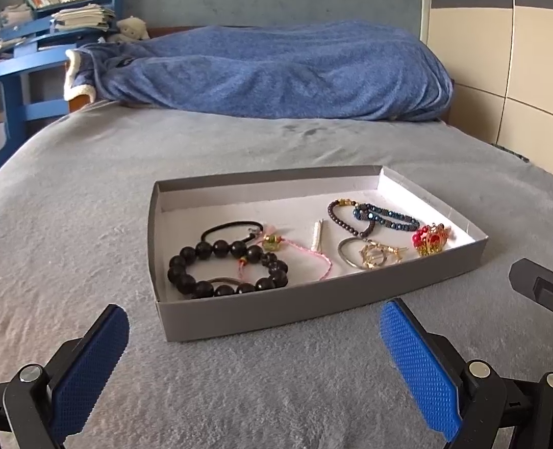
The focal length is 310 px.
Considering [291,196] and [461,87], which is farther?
[461,87]

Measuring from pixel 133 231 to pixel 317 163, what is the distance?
331mm

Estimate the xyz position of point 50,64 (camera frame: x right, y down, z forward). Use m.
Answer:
(-1.028, -0.740, 1.031)

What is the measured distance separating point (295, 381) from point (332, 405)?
27mm

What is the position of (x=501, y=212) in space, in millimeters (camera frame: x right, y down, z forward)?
(346, -16, 393)

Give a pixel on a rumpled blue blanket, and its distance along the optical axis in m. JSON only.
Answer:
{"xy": [271, 73], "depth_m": 0.942}

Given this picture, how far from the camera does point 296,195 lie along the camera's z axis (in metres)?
0.374

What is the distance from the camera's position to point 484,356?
0.174 m

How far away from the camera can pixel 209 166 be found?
471 mm

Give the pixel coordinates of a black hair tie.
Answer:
(230, 228)

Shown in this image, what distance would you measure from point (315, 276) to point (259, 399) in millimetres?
118

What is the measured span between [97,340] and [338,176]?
1.135ft

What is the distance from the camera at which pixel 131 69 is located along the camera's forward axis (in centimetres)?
86.7

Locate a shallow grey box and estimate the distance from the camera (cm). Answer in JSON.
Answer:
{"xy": [307, 315], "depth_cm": 20.3}

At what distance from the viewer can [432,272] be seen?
0.233m

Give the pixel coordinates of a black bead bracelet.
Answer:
[225, 271]

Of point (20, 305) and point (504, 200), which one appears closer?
point (20, 305)

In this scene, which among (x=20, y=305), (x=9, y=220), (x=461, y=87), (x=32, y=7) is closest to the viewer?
(x=20, y=305)

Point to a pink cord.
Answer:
[307, 251]

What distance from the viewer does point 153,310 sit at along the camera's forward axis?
204 mm

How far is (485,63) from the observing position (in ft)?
4.127

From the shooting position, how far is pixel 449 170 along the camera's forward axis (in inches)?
22.02
